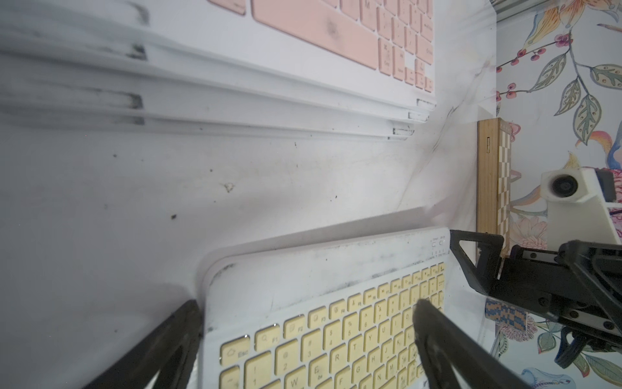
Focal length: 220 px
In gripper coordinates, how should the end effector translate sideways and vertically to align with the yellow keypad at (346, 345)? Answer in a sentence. It's 1.0 in to the right and 2.4 in down in the gripper's frame.
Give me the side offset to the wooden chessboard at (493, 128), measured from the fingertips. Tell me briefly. 12.5 in to the right.
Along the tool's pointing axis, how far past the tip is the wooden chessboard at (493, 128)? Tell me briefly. The wooden chessboard at (493, 128): 12.4 in.
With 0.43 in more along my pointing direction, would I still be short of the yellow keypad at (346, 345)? yes
